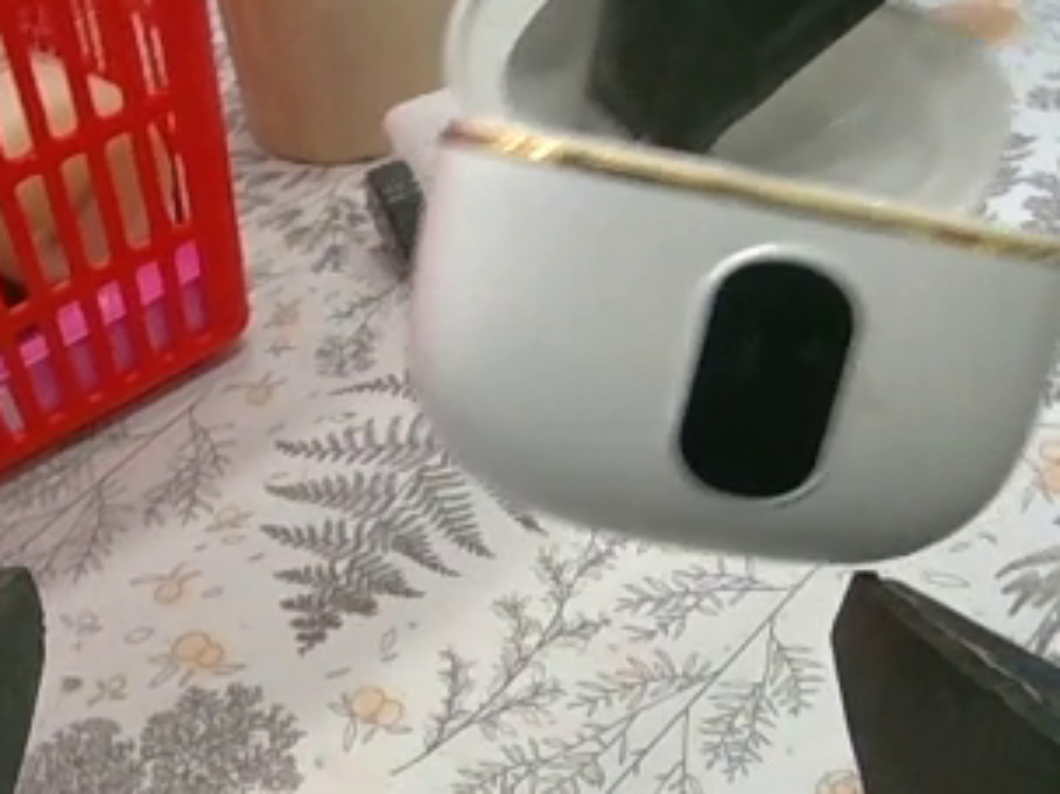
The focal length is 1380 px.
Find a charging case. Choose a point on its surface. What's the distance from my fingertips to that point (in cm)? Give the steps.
Where the fingertips would meet: at (439, 609), depth ≈ 14.9 cm
Charging case: at (764, 344), depth ≈ 10.1 cm
Ahead = object depth - fingertip depth = 10.1 - 14.9 = -4.8 cm
Right of the fingertips ≈ 2.4 cm
Down from the fingertips ≈ -2.5 cm
Total distance = √(ahead² + right² + down²) = √((-4.8)² + 2.4² + (-2.5)²) = 5.9 cm
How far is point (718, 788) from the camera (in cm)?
36.0
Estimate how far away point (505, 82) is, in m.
0.122
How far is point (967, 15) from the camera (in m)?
0.604
